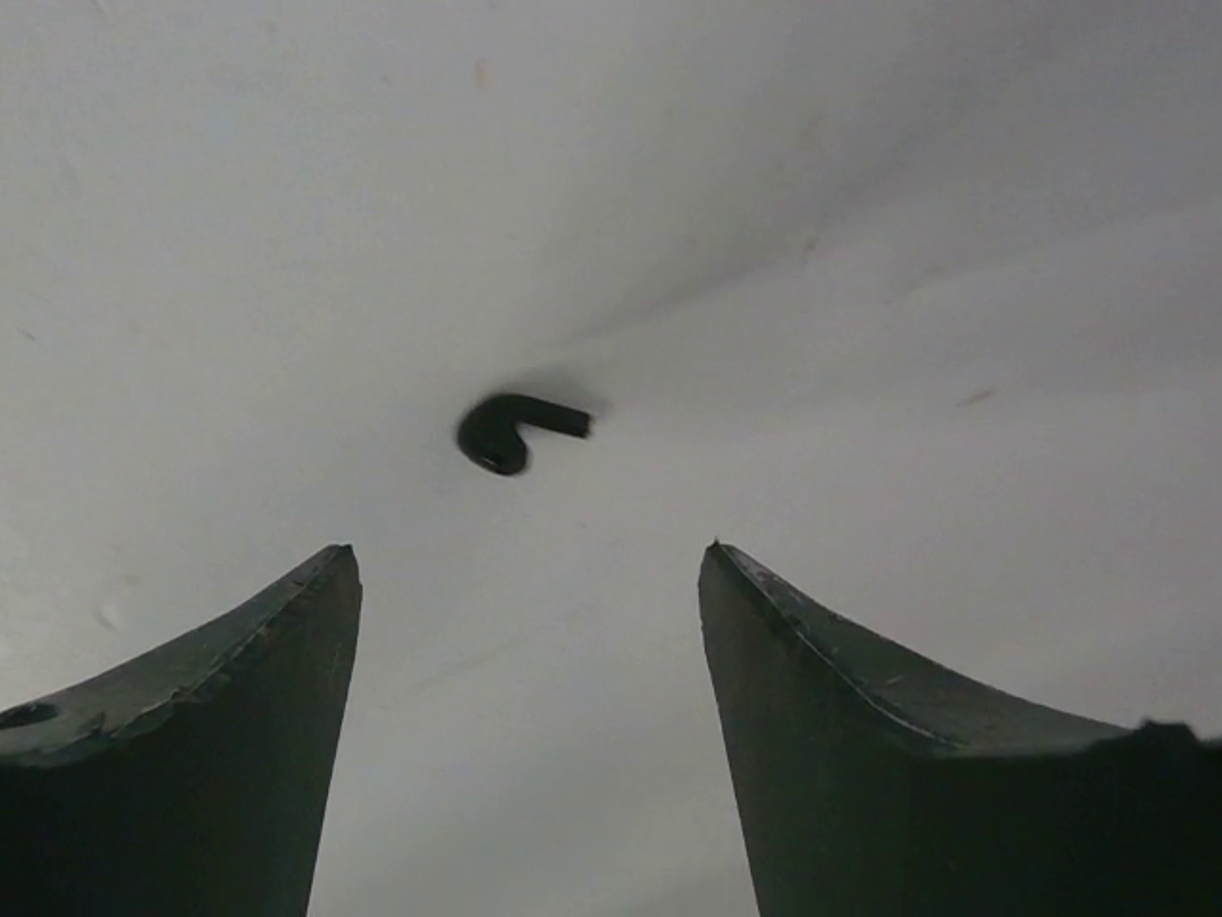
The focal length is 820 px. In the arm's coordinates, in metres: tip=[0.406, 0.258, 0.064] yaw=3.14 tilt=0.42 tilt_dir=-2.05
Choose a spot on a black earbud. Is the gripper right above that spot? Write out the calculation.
Black earbud: pixel (487, 428)
Spot straight below the gripper: (495, 457)
Offset right in the picture ≈ -0.001 m
Offset up in the picture ≈ 0.005 m
Picture right, in the arm's axes = (cos(yaw), sin(yaw)) = (cos(3.14), sin(3.14)) = (-1.000, 0.002)
Picture up, in the arm's axes = (-sin(yaw), cos(yaw)) = (-0.002, -1.000)
Move = offset right × picture right + offset up × picture up = -0.001 × (-1.000, 0.002) + 0.005 × (-0.002, -1.000) = (0.001, -0.005) m
New position = tip + move = (0.406, 0.258) + (0.001, -0.005) = (0.407, 0.253) m
Length of the move = √(0.001² + (-0.005)²) = 0.005 m
Lined up (within 0.02 m)? 0.005 < 0.02, so yes
